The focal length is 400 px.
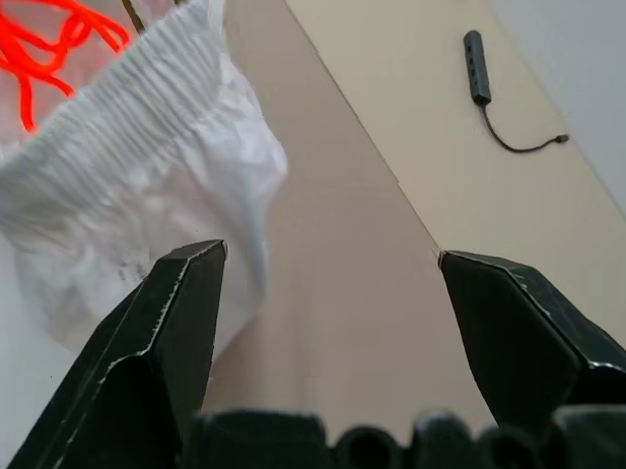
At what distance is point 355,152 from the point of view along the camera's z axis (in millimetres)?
391

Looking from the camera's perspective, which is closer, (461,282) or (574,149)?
(461,282)

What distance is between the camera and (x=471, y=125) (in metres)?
0.485

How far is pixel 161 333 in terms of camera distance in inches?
2.38

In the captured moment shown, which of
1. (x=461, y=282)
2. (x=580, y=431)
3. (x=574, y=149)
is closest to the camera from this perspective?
(x=580, y=431)

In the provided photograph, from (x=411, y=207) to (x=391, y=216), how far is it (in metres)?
0.030

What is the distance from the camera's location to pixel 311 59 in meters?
0.406

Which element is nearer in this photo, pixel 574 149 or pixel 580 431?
pixel 580 431

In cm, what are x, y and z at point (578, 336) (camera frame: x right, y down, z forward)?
(4.1, 1.6, 6.2)

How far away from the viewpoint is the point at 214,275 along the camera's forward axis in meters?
0.090

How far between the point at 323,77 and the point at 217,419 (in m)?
0.401

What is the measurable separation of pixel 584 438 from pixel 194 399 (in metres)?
0.060

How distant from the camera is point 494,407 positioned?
80 millimetres

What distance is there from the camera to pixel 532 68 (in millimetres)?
601

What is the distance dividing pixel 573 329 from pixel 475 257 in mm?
30

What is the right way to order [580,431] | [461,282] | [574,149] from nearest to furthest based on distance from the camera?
[580,431], [461,282], [574,149]

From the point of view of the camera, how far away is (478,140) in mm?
481

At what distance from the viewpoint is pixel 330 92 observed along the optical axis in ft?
1.326

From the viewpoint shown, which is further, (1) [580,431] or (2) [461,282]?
(2) [461,282]

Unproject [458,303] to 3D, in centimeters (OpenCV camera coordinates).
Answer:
(3.5, 1.6, 9.6)

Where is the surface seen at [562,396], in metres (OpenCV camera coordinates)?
(0.039, 0.025, 0.062)

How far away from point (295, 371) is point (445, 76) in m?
0.405

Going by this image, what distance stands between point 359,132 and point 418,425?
36.6cm
